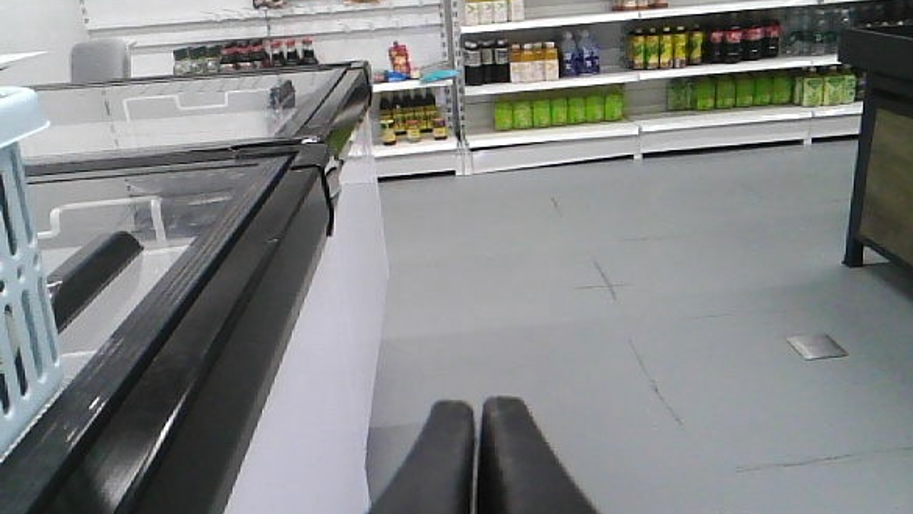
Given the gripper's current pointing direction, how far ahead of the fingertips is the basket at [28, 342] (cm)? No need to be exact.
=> 24 cm
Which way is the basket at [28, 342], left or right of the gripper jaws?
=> left
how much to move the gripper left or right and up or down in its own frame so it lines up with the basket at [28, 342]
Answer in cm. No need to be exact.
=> left by 21 cm, down by 10 cm
